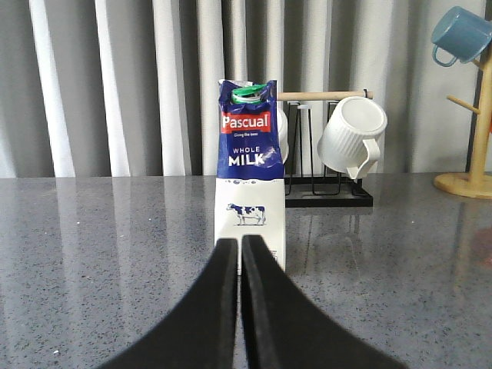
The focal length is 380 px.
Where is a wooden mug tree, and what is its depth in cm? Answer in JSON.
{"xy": [473, 184], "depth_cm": 67.0}
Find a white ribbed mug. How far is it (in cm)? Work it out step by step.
Pixel: (347, 145)
Edges: (338, 171), (373, 101)
Apparent span = √((373 - 338)² + (171 - 101)²) = 78 px
Real span ≈ 11.7 cm
Distance from the camera = focal length · real span / apparent span = 380 · 11.7 / 78 = 57.0 cm
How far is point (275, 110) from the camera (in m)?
0.362
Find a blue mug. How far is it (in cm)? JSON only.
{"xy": [463, 34], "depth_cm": 60.9}
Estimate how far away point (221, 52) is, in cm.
72.7
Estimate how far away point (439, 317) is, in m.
0.335
